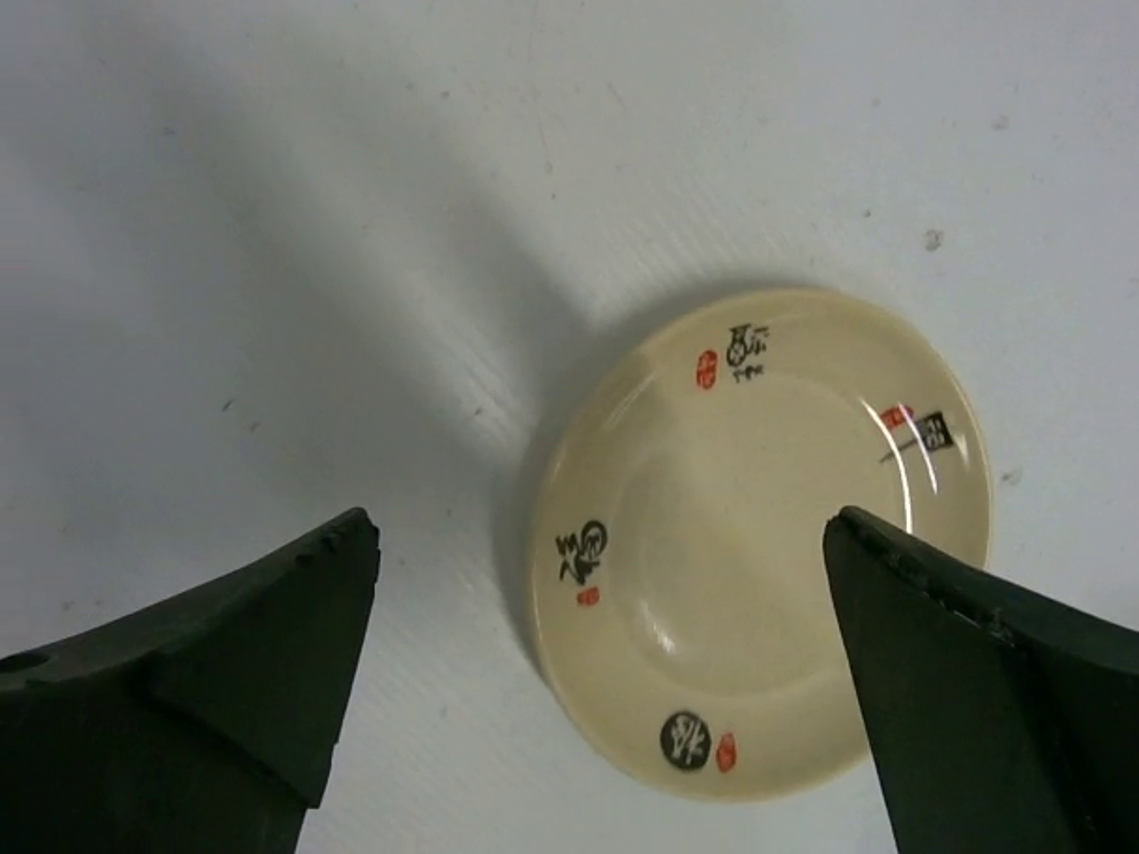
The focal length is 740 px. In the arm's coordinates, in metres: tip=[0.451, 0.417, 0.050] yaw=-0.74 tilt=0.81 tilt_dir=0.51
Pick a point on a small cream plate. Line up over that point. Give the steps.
Small cream plate: pixel (750, 545)
Spot straight below the gripper: (541, 484)
Error right in the picture ≈ 0.062 m
Error up in the picture ≈ -0.022 m
Picture right, in the arm's axes = (cos(yaw), sin(yaw)) = (cos(-0.74), sin(-0.74)) = (0.738, -0.674)
Picture up, in the arm's axes = (-sin(yaw), cos(yaw)) = (0.674, 0.738)
Move = error right * picture right + error up * picture up = 0.062 * (0.738, -0.674) + (-0.022) * (0.674, 0.738) = (0.031, -0.058) m
New position = tip + move = (0.451, 0.417) + (0.031, -0.058) = (0.482, 0.359) m
Length of the move = sqrt(0.031^2 + (-0.058)^2) = 0.066 m
Already lined up (within 0.02 m)? 0.066 >= 0.02, so no
